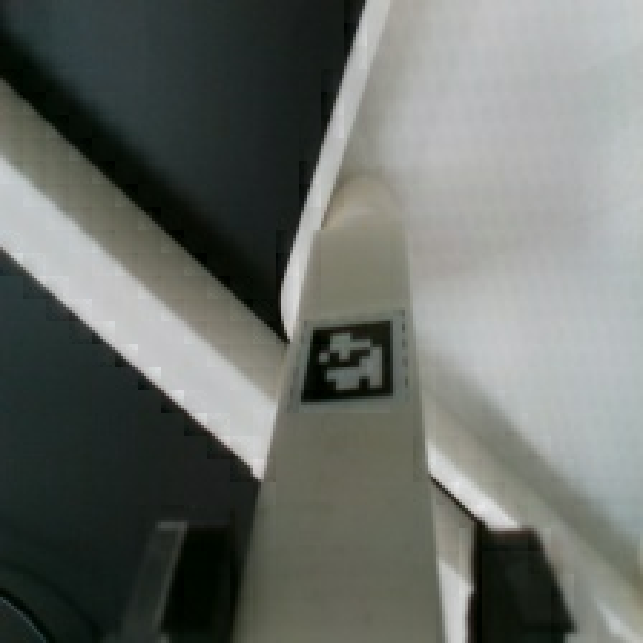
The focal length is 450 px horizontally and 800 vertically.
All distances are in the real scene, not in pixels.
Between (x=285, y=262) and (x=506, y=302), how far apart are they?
0.091 meters

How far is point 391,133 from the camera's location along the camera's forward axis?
0.563 ft

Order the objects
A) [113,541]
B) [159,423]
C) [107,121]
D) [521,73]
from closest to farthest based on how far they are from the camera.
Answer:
[521,73], [107,121], [159,423], [113,541]

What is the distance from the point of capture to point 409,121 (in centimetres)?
17.0

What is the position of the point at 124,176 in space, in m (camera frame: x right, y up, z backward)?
(-0.083, 0.032, -0.188)

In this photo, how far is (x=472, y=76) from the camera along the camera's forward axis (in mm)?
164

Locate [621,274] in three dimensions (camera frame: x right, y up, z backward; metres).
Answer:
(0.115, 0.009, -0.176)

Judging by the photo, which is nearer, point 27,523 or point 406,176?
point 406,176

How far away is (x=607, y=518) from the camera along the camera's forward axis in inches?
8.00

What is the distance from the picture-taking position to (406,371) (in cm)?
9.9

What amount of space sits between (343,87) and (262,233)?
58 mm

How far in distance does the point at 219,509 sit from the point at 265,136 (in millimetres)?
108

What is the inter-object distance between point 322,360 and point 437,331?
0.317 ft

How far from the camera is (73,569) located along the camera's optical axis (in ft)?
0.797

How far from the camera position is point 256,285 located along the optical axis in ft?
0.636

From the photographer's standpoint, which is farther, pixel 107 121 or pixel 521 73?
pixel 107 121

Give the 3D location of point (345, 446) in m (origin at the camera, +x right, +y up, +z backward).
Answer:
(0.003, -0.013, -0.079)

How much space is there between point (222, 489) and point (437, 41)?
14.9cm

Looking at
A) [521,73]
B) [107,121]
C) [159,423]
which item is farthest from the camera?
[159,423]

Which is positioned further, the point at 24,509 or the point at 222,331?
the point at 24,509

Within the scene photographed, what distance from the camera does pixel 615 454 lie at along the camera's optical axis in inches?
7.70

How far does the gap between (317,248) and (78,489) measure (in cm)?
17.0

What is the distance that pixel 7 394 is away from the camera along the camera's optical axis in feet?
0.720
